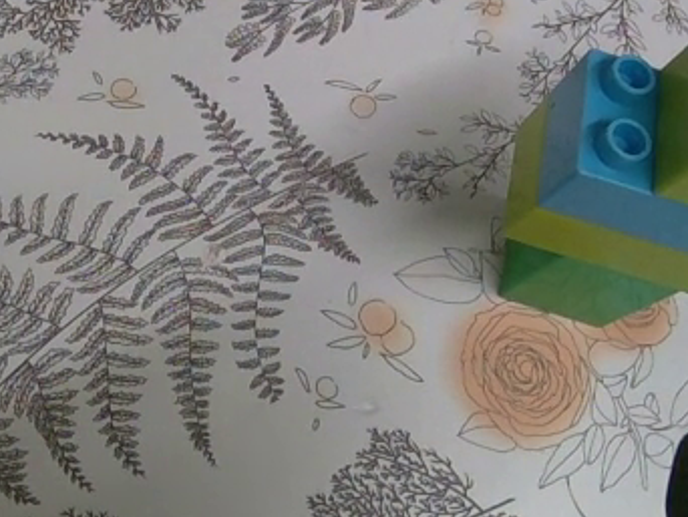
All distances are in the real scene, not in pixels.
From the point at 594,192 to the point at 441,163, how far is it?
0.08 m

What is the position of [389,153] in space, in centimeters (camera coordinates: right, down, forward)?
(1.3, -3.2, 24.0)

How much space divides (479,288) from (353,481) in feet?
0.22

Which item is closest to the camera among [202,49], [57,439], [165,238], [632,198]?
[632,198]

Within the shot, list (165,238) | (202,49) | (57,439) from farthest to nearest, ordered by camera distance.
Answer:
(202,49), (165,238), (57,439)

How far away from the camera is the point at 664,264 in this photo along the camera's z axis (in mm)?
186

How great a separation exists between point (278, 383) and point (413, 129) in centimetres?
8.9

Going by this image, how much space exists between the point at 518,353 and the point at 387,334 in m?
0.04

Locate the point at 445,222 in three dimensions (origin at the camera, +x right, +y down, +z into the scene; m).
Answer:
(0.030, -0.011, 0.237)

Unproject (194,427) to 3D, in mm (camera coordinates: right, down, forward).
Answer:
(-38, 43, 202)

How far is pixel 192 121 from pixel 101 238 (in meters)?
0.04

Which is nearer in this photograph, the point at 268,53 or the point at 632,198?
the point at 632,198

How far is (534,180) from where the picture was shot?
0.599ft

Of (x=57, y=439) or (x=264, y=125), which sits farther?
(x=264, y=125)

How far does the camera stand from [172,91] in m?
0.23

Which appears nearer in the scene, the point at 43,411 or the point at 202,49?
the point at 43,411

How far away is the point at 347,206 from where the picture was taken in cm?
23.1

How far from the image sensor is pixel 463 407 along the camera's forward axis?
22.0cm

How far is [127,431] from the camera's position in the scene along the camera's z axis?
198 mm

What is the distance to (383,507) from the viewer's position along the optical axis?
207 mm

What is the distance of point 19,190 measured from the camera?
21.0 centimetres

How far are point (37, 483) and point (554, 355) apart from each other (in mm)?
143

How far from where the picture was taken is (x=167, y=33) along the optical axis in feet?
0.77
